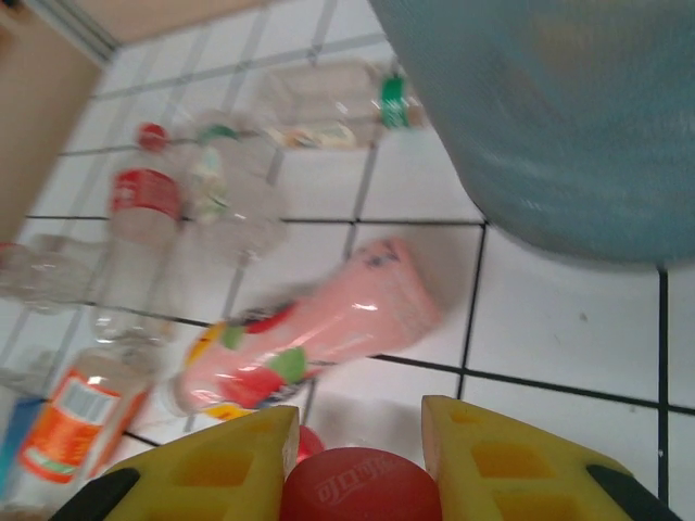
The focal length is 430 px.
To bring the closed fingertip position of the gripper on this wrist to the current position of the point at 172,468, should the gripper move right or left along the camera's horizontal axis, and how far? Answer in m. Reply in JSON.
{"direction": "left", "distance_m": 0.029}

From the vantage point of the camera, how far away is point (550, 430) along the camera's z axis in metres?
0.228

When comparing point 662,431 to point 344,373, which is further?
point 344,373

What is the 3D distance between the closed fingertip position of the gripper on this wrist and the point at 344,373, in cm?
20.3

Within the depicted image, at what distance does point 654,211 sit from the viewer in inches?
7.13

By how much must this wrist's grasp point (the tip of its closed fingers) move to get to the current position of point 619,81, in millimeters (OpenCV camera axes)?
(76, -87, 28)

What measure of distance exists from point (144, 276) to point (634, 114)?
0.380 meters

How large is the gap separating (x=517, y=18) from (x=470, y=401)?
0.661 feet

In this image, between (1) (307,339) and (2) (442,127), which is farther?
(1) (307,339)

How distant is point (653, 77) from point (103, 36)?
826 millimetres

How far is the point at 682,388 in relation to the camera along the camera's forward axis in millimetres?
210

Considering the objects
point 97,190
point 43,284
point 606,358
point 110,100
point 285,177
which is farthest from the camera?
point 110,100

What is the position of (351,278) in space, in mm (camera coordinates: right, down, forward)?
(2, 7, 239)

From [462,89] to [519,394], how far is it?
0.555 feet

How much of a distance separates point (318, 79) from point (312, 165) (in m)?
0.072

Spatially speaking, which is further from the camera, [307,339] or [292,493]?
[307,339]

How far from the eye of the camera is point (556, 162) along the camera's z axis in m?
0.173

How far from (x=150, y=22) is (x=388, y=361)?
0.662m

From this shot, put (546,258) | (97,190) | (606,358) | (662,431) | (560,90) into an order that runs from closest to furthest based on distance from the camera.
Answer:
(560,90), (662,431), (606,358), (546,258), (97,190)

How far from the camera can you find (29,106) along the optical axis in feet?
2.087

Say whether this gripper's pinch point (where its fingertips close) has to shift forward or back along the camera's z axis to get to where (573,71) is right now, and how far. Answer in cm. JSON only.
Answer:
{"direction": "forward", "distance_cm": 3.1}

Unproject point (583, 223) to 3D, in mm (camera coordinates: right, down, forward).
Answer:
(117, -21, 210)

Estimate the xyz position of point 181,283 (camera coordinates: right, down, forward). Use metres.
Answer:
(-0.153, 0.017, 0.397)

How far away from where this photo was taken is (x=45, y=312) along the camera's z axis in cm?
46.2

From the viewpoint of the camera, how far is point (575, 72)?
0.406ft

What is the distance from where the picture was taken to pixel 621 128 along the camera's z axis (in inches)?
5.50

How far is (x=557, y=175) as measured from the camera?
0.181m
